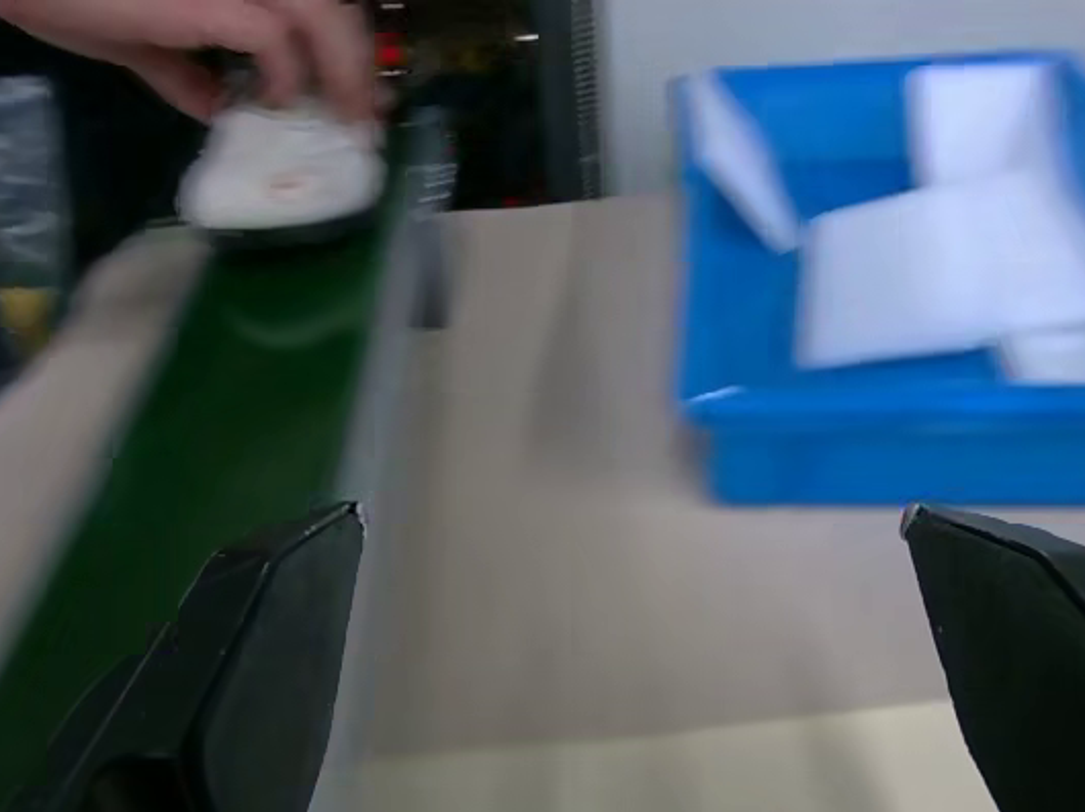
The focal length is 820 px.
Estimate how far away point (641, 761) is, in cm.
25.5
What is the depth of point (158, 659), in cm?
6.5
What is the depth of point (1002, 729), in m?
0.081
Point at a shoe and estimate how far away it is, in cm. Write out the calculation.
Pixel: (287, 164)
Endpoints: (189, 170), (381, 157)
Size in pixels = √((381 − 189)² + (170 − 157)²) = 192 px
True size ≈ 7.5 cm
Distance = focal length × true size ÷ size in pixels = 820 × 7.5 ÷ 192 = 32.0 cm
